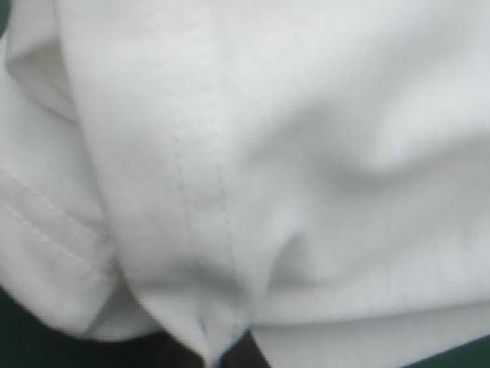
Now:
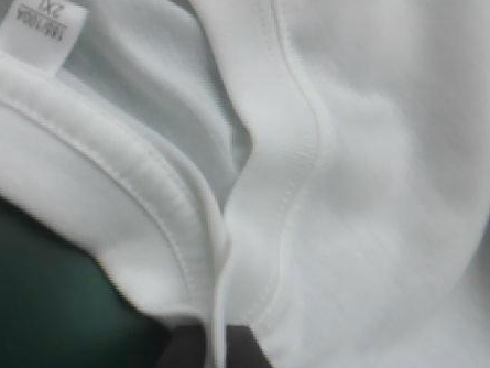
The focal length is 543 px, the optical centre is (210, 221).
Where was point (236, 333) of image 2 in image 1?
on the gripper
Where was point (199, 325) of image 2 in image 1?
moved
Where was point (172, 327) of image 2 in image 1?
moved
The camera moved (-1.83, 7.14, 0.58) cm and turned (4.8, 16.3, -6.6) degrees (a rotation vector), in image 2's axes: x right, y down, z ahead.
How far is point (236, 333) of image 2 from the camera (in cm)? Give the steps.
Match in image 1: it moves with the camera, so can't triangulate
Depth by eye ≈ 11.1 cm
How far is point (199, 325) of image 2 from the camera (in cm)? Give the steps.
Match in image 1: it moved, so can't triangulate
Depth by eye ≈ 11.6 cm
